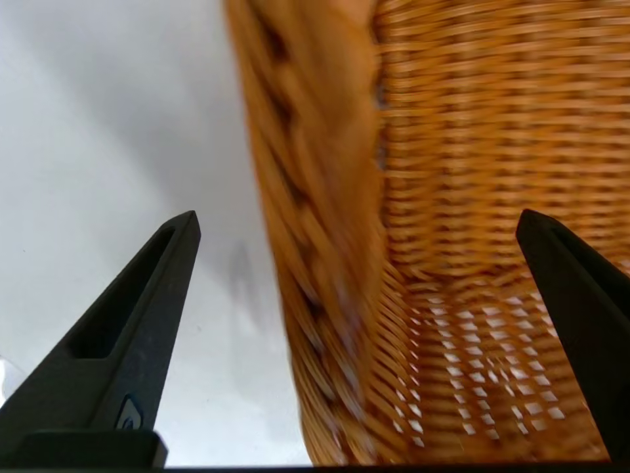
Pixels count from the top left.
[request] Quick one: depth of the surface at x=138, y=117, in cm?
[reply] around 15.2 cm
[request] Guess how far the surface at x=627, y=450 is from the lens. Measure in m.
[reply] around 0.075 m
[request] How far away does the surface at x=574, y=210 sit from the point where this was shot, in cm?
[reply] around 17.5 cm
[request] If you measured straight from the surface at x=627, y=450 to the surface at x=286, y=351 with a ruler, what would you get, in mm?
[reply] around 143 mm
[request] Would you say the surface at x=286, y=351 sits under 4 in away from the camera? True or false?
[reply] false
